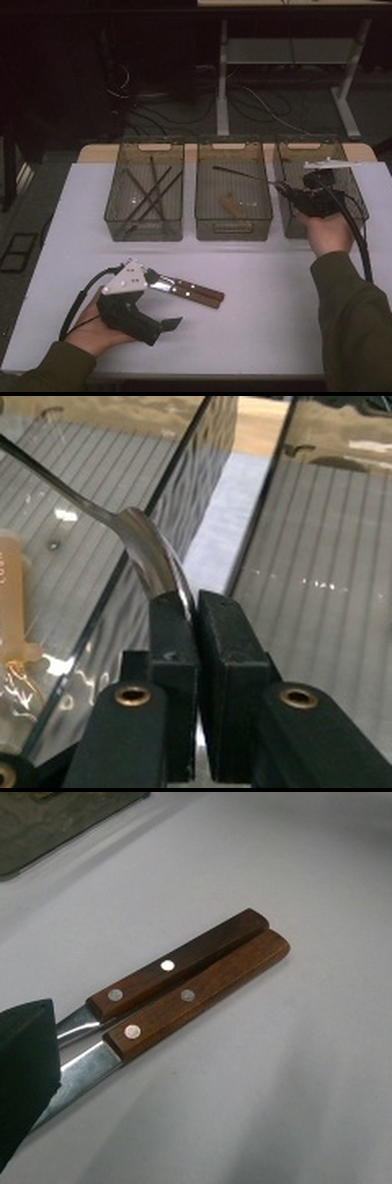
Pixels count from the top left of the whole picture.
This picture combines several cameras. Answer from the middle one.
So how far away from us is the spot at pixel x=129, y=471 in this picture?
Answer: Approximately 28.7 cm.
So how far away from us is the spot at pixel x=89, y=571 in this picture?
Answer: Approximately 24.0 cm.
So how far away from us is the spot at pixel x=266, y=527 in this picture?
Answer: Approximately 26.0 cm.
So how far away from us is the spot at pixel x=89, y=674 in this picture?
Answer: Approximately 14.2 cm.
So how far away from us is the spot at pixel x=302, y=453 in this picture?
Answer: Approximately 29.6 cm.
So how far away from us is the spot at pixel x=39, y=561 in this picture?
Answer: Approximately 24.4 cm.
